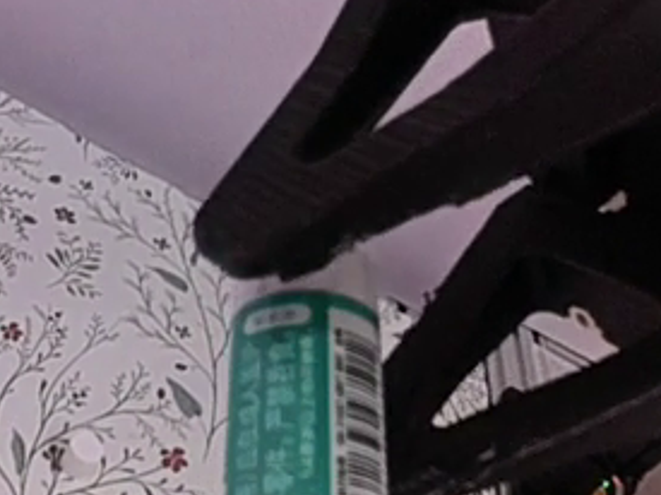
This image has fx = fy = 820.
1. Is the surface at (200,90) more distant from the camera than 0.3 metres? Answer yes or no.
Yes.
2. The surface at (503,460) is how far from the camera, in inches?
Looks like 4.5 inches.
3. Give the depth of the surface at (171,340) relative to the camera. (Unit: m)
Estimated at 0.552 metres.
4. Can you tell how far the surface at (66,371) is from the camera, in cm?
Around 48.2 centimetres.
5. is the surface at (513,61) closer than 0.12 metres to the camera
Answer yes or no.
Yes.
